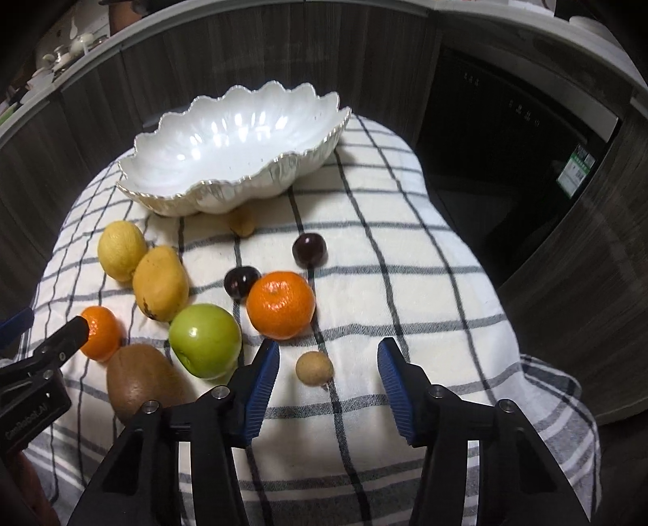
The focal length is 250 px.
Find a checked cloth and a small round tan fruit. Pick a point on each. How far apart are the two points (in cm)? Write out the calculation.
Checked cloth: at (329, 457), depth: about 13.0 cm
Small round tan fruit: at (314, 367), depth: about 14.7 cm
Offset in the image plane: about 6.0 cm
Depth offset = 14.7 - 13.0 = 1.7 cm
Total distance = sqrt(offset in the image plane^2 + depth offset^2) = sqrt(6.0^2 + 1.7^2) = 6.2 cm
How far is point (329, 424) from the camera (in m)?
0.142
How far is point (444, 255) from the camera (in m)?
0.218
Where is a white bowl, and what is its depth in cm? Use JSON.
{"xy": [244, 145], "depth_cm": 30.3}
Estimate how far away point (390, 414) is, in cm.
14.6
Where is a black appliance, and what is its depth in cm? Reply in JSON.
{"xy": [500, 112], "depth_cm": 44.7}
